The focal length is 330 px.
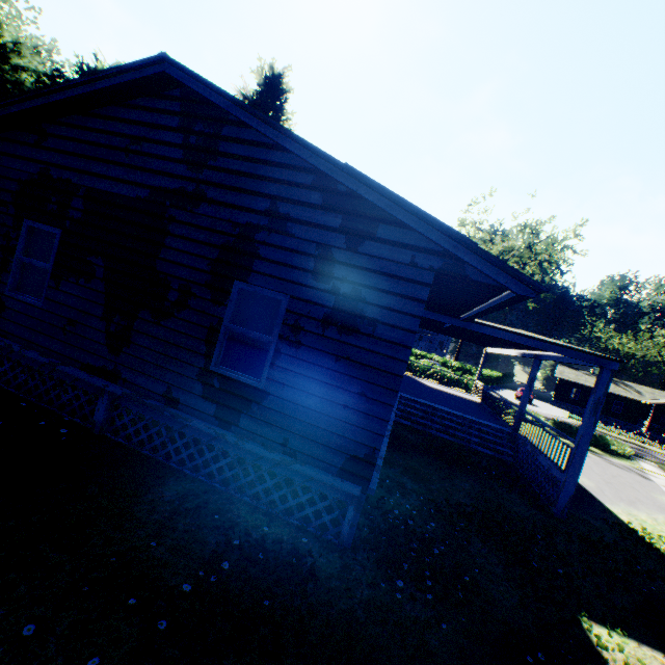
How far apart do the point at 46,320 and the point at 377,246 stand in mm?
6652

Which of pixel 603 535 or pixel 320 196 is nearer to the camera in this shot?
pixel 320 196

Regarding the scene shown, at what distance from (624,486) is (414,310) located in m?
16.1

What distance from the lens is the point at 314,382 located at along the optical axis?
527 cm

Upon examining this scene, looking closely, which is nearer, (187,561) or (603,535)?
(187,561)

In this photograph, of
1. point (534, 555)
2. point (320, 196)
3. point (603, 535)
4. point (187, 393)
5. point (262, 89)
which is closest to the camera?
point (320, 196)

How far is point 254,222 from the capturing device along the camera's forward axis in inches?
220

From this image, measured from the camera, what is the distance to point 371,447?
5039 mm

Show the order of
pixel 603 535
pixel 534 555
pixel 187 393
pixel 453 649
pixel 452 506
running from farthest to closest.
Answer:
pixel 603 535, pixel 452 506, pixel 534 555, pixel 187 393, pixel 453 649

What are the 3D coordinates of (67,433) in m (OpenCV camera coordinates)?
(-4.77, 1.82, 5.98)

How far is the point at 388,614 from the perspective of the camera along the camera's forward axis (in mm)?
4156

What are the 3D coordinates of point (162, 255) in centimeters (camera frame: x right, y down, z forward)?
(-307, -140, 601)

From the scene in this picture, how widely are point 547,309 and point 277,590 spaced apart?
79317mm

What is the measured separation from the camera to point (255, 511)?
5371 millimetres

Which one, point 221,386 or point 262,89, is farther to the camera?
point 262,89

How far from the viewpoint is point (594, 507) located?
10.4 meters

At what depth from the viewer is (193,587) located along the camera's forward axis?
12.3 feet

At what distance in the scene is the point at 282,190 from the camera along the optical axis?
5492mm

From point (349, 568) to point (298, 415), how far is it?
89.3 inches

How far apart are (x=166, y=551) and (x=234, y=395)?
7.39ft

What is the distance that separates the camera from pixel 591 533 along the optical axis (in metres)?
8.40

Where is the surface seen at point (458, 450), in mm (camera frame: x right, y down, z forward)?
(4645, 4339, 12234)

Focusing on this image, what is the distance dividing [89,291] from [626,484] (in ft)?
68.1
